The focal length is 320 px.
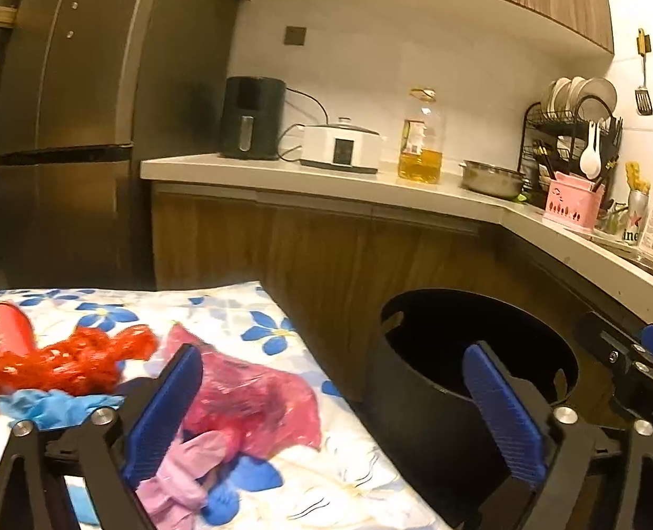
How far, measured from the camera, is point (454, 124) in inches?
47.37

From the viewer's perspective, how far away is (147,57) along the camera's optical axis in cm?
64.3

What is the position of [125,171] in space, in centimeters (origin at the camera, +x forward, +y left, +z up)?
(71.2, 52.8, 24.1)

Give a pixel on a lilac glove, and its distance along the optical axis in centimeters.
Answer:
[176, 489], 15.0 centimeters

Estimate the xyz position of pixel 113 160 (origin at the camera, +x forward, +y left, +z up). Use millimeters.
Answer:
(665, 540, 262)

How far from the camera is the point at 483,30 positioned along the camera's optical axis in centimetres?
103.2

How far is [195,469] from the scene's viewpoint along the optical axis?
168 mm

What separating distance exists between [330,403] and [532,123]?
1422 mm

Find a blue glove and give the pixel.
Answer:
(55, 404)

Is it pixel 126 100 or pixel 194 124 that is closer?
pixel 126 100

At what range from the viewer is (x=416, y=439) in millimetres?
243

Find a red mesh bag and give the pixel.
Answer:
[82, 363]

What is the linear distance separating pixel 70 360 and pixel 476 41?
1.607m

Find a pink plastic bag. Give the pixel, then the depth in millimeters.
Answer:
(261, 399), 222 millimeters

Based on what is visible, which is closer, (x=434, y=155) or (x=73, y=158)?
(x=73, y=158)

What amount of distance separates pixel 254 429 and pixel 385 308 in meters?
0.187

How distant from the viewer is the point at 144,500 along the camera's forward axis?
0.138 m

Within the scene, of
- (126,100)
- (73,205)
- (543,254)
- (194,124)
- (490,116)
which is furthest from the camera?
(490,116)

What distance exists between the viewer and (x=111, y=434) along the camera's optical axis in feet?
0.201

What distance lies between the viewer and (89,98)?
59.5 cm

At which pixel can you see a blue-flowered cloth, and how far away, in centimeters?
(314, 510), 18.0 centimeters

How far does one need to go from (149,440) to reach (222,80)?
141.6 cm
